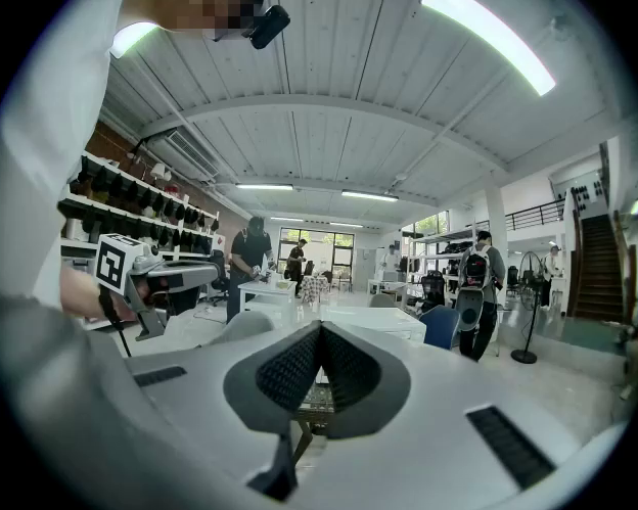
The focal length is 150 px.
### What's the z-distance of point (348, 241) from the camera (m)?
5.06 m

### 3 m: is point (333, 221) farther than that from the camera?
Yes

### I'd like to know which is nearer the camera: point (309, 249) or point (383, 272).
Point (383, 272)

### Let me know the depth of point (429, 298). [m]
2.35 m

